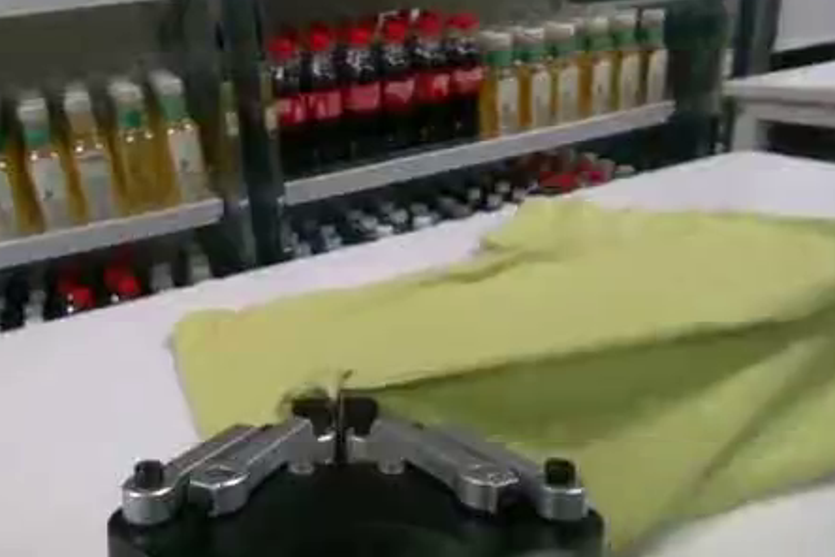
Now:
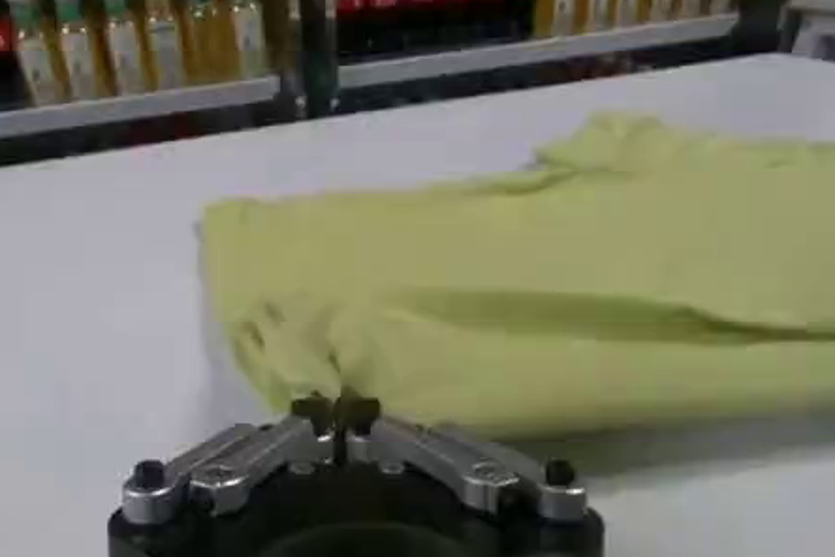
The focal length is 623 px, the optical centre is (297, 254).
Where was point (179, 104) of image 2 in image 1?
[114, 236]
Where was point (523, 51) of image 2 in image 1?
[471, 153]
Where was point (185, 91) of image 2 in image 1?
[119, 221]
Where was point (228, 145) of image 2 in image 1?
[164, 310]
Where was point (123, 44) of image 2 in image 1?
[47, 177]
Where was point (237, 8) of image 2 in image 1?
[172, 130]
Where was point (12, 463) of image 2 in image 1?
out of view
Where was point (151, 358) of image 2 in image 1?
out of view
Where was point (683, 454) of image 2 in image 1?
out of view
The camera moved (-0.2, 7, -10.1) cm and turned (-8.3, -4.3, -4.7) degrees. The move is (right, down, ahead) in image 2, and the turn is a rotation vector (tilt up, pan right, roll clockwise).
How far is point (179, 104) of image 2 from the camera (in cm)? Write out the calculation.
Same point in image 1: (114, 236)
Lens distortion: small
With the camera's turn undone = (114, 236) rotated by (8.3, 4.3, 4.7) degrees = (167, 133)
Shift in y = 133 − 104 = 29 px
Pixels from centre = 133 − 254 = -121 px
Depth = (focal length × move down − pixels from centre × move ahead) ÷ shift = (623 × 7 − (-121) × (-10.1)) ÷ 29 = (4361 − 1222.1) ÷ 29 = 3138.9 ÷ 29 = 108.2 cm
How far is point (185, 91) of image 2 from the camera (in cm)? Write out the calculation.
Same point in image 1: (119, 221)
Lens distortion: small
With the camera's turn undone = (119, 221) rotated by (8.3, 4.3, 4.7) degrees = (173, 118)
Shift in y = 118 − 91 = 27 px
Pixels from centre = 118 − 254 = -136 px
Depth = (focal length × move down − pixels from centre × move ahead) ÷ shift = (623 × 7 − (-136) × (-10.1)) ÷ 27 = (4361 − 1373.6) ÷ 27 = 2987.4 ÷ 27 = 110.6 cm
